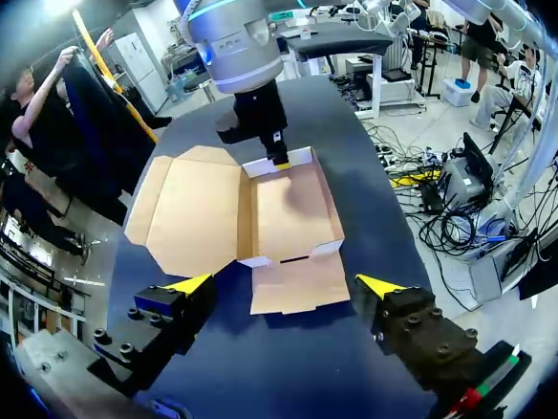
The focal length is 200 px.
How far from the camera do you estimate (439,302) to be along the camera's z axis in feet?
2.142

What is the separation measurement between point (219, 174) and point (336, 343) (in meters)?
0.330

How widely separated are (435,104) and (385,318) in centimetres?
243.5

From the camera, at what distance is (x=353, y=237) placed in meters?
0.294

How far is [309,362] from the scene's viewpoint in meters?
0.215

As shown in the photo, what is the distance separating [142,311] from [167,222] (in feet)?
0.748

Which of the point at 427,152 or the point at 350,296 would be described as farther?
the point at 427,152

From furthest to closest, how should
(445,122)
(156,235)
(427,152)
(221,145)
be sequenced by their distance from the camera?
(445,122)
(427,152)
(221,145)
(156,235)

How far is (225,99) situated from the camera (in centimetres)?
67.0

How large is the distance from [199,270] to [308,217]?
18.8 cm

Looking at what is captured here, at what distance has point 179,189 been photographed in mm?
301

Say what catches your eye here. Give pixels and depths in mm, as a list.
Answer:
- box (284,221): 338 mm

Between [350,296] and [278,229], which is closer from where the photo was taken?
[350,296]

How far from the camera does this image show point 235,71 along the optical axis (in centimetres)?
18.5

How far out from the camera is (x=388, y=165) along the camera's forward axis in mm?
1193

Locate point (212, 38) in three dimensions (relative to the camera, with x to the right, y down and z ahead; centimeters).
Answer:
(-7.2, -17.7, 14.6)

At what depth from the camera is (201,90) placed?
2984 millimetres

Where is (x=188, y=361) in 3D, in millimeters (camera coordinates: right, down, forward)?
(-154, 256, 244)
